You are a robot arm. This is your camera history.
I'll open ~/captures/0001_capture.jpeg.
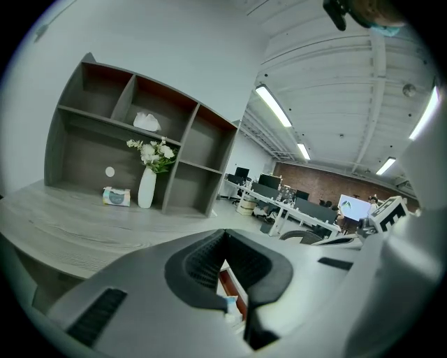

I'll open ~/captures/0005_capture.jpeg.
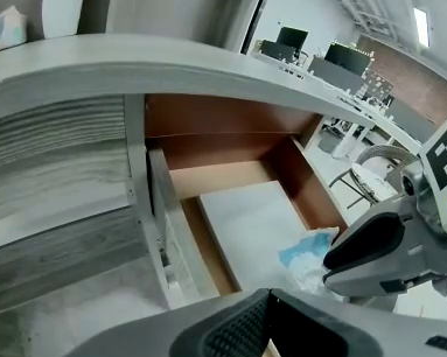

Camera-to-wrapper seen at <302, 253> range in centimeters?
The camera is 15 centimetres from the wrapper seen at <302, 253>.
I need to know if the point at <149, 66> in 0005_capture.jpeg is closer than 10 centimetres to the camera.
yes
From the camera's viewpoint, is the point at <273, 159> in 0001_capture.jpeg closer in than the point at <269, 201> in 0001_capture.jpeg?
no
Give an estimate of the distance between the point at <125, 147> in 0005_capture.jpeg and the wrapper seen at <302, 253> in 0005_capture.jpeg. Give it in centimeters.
Estimated: 18 centimetres.
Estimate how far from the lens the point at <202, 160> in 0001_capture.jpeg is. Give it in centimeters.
Maybe 61 centimetres.
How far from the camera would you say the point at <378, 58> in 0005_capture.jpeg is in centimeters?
Looks like 305 centimetres.
